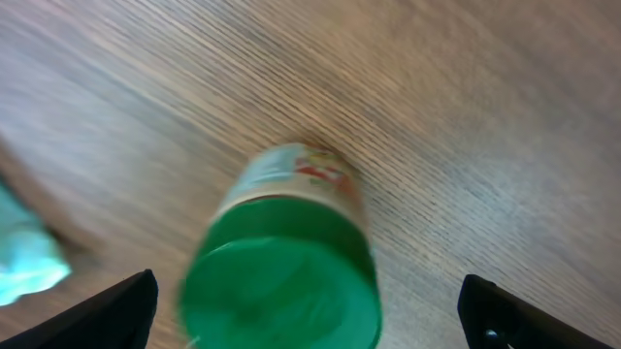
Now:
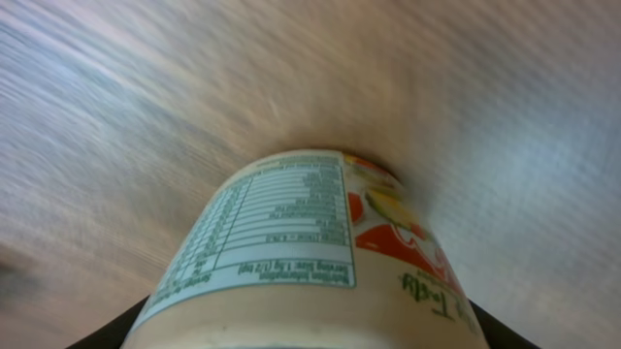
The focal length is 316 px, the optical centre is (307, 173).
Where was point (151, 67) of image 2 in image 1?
[218, 121]
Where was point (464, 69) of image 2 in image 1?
[373, 128]
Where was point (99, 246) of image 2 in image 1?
[156, 230]
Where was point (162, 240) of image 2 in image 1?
[202, 225]
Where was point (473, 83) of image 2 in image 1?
[379, 135]
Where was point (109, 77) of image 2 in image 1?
[193, 125]
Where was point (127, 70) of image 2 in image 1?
[205, 122]
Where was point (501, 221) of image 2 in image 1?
[402, 208]
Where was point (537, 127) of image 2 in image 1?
[410, 157]
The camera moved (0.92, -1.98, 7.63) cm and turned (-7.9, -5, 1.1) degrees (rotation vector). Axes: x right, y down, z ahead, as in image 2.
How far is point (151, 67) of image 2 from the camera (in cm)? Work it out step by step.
Match in image 1: (218, 121)
Lens distortion: small
With the camera's turn undone = (218, 121) rotated by (7.9, 5, -1.1) degrees = (243, 78)
Shift in x = 243 - 151 = 92 px
Pixels from centre = 243 - 307 = -64 px
Depth = (focal length * move right - pixels from centre * move ahead) / shift = (316 * 0.92 - (-64) * 7.63) / 92 = (290.72 - (-488.32)) / 92 = 779.04 / 92 = 8.5 cm
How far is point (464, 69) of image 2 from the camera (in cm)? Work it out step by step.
Match in image 1: (373, 128)
Lens distortion: small
With the camera's turn undone = (373, 128) rotated by (7.9, 5, -1.1) degrees = (404, 79)
Shift in x = 404 - 464 = -60 px
Pixels from centre = 404 - 307 = 97 px
Depth = (focal length * move right - pixels from centre * move ahead) / shift = (316 * 0.92 - 97 * 7.63) / (-60) = (290.72 - 740.11) / (-60) = -449.39 / (-60) = 7.5 cm
